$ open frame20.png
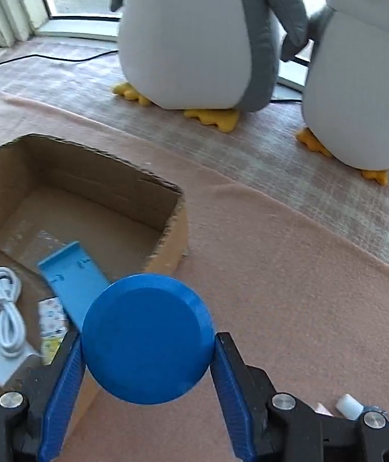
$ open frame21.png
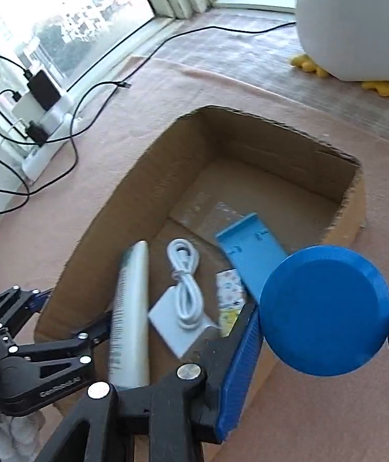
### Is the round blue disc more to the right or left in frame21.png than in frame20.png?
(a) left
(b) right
b

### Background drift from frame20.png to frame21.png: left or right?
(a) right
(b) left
a

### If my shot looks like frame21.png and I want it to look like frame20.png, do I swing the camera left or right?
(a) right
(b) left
a

